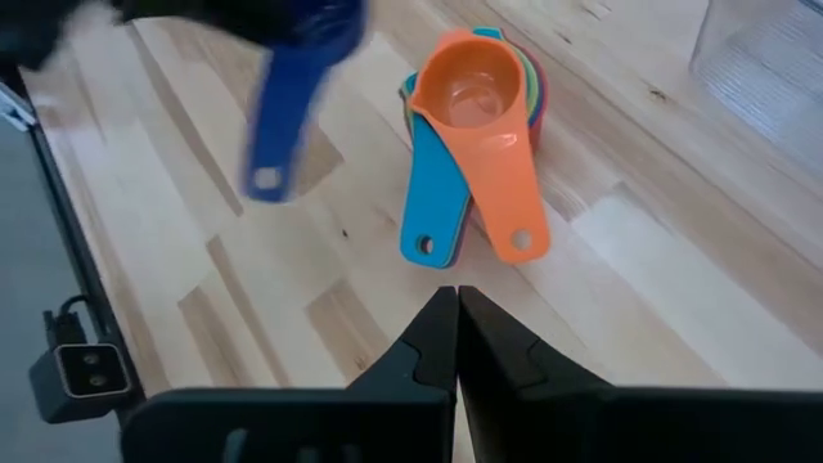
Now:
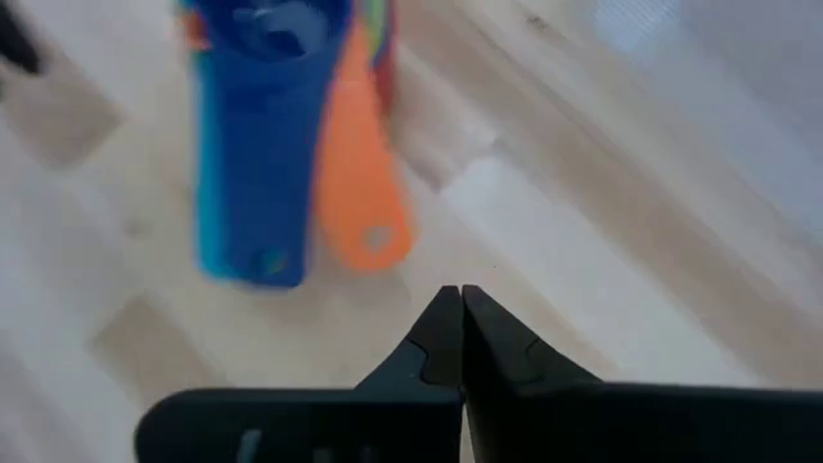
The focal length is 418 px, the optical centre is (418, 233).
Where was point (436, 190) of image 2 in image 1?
[567, 219]
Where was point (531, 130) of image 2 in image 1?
[650, 176]
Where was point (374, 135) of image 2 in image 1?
[529, 168]
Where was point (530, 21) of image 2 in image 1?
[652, 93]
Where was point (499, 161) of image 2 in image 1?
[621, 199]
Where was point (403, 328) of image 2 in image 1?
[533, 323]
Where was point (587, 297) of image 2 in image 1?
[697, 316]
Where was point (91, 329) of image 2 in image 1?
[307, 299]
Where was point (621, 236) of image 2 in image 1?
[732, 266]
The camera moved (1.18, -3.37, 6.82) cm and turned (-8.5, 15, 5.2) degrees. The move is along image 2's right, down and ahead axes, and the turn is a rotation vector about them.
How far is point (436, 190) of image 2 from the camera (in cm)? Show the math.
Match in image 1: (567, 219)
Lens distortion: small
Without the rotation = (567, 219) rotated by (8.5, -15, -5.2) degrees = (449, 150)
Disparity in y = 150 - 190 = -40 px
Pixels from centre = 150 - 233 = -83 px
Depth = (focal length × move down - pixels from centre × move ahead) / disparity = (418 × (-3.37) - (-83) × 6.82) / (-40) = (-1408.66 - (-566.06)) / (-40) = -842.6 / (-40) = 21.1 cm
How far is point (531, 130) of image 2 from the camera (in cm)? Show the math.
Match in image 1: (650, 176)
Lens distortion: small
Without the rotation = (650, 176) rotated by (8.5, -15, -5.2) degrees = (519, 105)
Disparity in y = 105 - 130 = -25 px
Pixels from centre = 105 - 233 = -128 px
Depth = (focal length × move down - pixels from centre × move ahead) / disparity = (418 × (-3.37) - (-128) × 6.82) / (-25) = (-1408.66 - (-872.96)) / (-25) = -535.7 / (-25) = 21.4 cm
